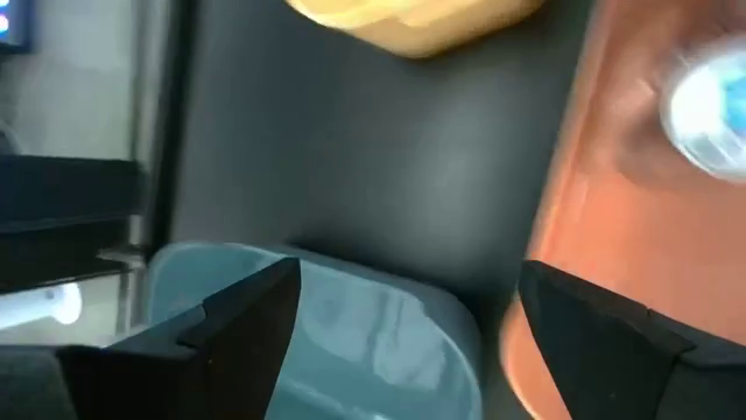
Current distance from fingertips to the blue bin at (349, 338) in m? 0.298 meters
If the hand keeps moving straight where it points, how far until the fingertips are level with the orange-red bin at (595, 175) in m? 0.185 meters
distance left right from fingers to the orange-red bin at (595, 175) in m? right: 0.156 meters
